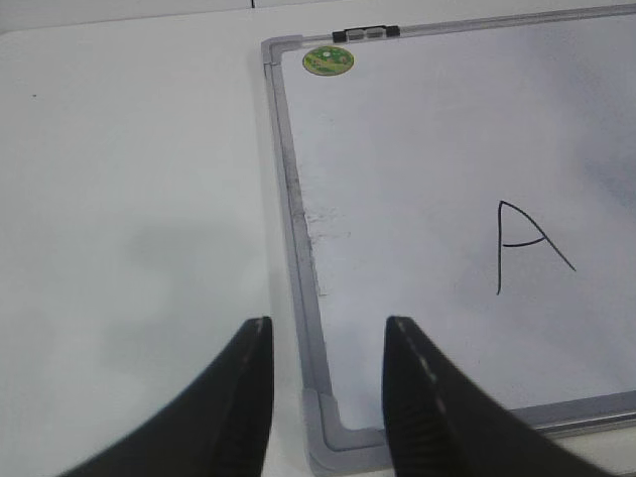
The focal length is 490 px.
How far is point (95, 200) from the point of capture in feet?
1.37

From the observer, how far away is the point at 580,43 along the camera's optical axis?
20.71 inches

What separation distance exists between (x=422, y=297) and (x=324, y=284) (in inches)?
2.74

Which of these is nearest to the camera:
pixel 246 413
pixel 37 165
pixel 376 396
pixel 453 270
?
pixel 246 413

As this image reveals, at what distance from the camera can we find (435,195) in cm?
40.3

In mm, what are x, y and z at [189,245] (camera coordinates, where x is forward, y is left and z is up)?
(386, 100, -5)

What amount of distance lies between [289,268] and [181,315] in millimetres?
82

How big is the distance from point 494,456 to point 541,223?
352 mm

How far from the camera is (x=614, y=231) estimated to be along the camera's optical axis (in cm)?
37.6

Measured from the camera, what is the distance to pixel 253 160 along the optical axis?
17.42 inches

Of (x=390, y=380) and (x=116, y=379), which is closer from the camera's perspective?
(x=390, y=380)

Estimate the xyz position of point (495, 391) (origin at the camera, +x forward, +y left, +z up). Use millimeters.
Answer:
(306, -107, -93)

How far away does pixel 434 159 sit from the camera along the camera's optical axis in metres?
0.43

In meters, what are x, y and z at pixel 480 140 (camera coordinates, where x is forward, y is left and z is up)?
(0.440, -0.144, 0.087)

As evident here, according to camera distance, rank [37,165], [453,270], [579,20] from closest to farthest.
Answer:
[453,270]
[37,165]
[579,20]

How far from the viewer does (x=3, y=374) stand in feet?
1.08

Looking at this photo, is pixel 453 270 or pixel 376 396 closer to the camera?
pixel 376 396

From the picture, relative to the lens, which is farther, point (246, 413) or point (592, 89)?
point (592, 89)

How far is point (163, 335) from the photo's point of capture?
341 millimetres

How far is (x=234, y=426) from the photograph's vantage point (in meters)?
0.08

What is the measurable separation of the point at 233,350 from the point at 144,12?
0.61 m

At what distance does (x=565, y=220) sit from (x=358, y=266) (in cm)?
16.6

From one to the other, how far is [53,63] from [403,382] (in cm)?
58.0
